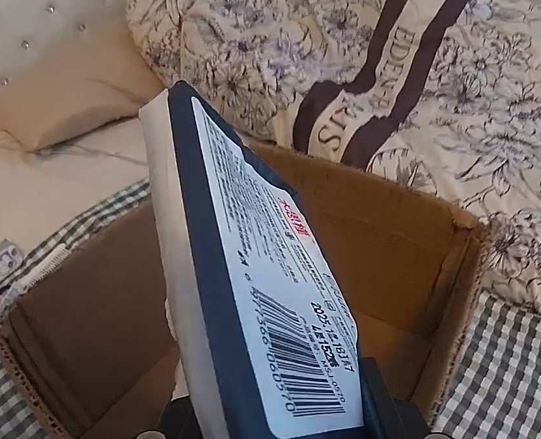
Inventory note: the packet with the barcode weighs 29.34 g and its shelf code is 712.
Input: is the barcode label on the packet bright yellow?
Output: No, the barcode label is white.
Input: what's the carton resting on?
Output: Black-and-white checked fabric
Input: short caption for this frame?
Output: Labelled packet held over an open carton
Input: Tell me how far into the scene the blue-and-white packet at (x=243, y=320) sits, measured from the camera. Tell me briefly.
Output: The blue-and-white packet at (x=243, y=320) lies at roughly 3.3 inches from the camera.
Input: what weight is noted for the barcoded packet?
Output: The barcoded packet's noted weight is 29.34 g.
